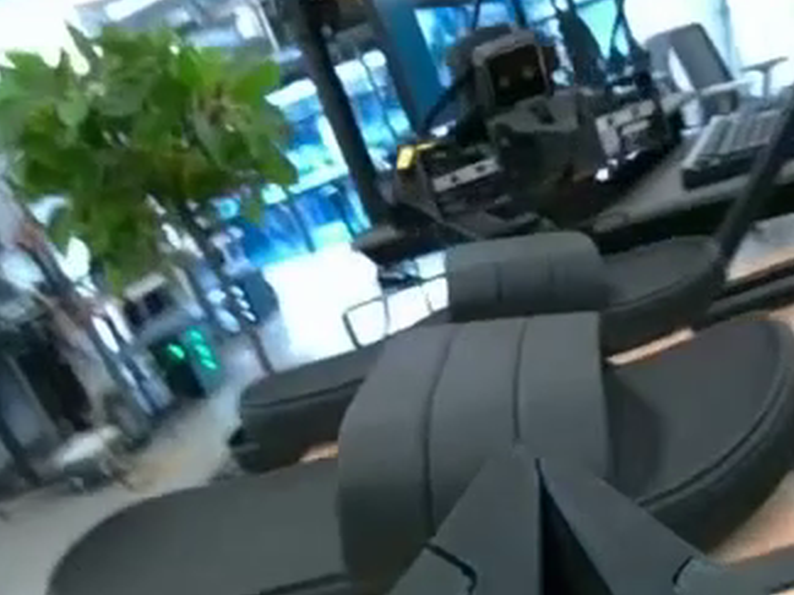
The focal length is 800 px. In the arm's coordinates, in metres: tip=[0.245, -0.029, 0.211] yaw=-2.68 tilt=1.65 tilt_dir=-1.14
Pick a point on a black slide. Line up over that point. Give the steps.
Black slide: at (241, 561)
Where the gripper would land: below the picture
Error right in the picture ≈ -0.100 m
Error up in the picture ≈ 0.113 m
Picture right, in the arm's axes = (cos(yaw), sin(yaw)) = (cos(-2.68), sin(-2.68)) = (-0.895, -0.445)
Picture up, in the arm's axes = (-sin(yaw), cos(yaw)) = (0.445, -0.895)
Move = error right × picture right + error up × picture up = -0.100 × (-0.895, -0.445) + 0.113 × (0.445, -0.895) = (0.140, -0.057) m
Goal = tip + move = (0.245, -0.029) + (0.140, -0.057) = (0.385, -0.086) m
Length of the move = √(0.140² + (-0.057)²) = 0.151 m
Lined up to begin with (within 0.02 m)? 0.151 ≥ 0.02, so no
